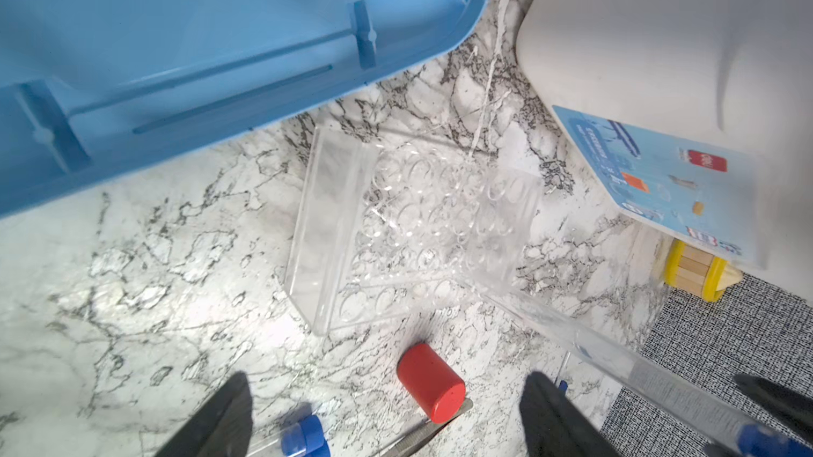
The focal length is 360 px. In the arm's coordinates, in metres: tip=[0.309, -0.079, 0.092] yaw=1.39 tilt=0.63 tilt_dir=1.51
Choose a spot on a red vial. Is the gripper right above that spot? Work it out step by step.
Red vial: pixel (429, 378)
Going straight down, the gripper lands at: (264, 248)
Offset right in the image ≈ 0.081 m
Offset up in the image ≈ -0.104 m
Image right, in the arm's axes = (cos(yaw), sin(yaw)) = (cos(1.39), sin(1.39)) = (0.180, 0.984)
Image up, in the arm's axes = (-sin(yaw), cos(yaw)) = (-0.984, 0.180)
Move = offset right · image right + offset up · image up = 0.081 · (0.180, 0.984) + (-0.104) · (-0.984, 0.180) = (0.117, 0.061) m
Goal = tip + move = (0.309, -0.079) + (0.117, 0.061) = (0.426, -0.018) m
Length of the move = √(0.117² + 0.061²) = 0.132 m
Lined up (within 0.02 m)? 0.132 ≥ 0.02, so no
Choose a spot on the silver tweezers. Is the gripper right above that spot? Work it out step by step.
Silver tweezers: pixel (414, 441)
Going straight down, the gripper lands at: (264, 248)
Offset right in the image ≈ 0.089 m
Offset up in the image ≈ -0.188 m
Image right, in the arm's axes = (cos(yaw), sin(yaw)) = (cos(1.39), sin(1.39)) = (0.180, 0.984)
Image up, in the arm's axes = (-sin(yaw), cos(yaw)) = (-0.984, 0.180)
Move = offset right · image right + offset up · image up = 0.089 · (0.180, 0.984) + (-0.188) · (-0.984, 0.180) = (0.201, 0.054) m
Goal = tip + move = (0.309, -0.079) + (0.201, 0.054) = (0.510, -0.025) m
Length of the move = √(0.201² + 0.054²) = 0.208 m
Lined up (within 0.02 m)? 0.208 ≥ 0.02, so no
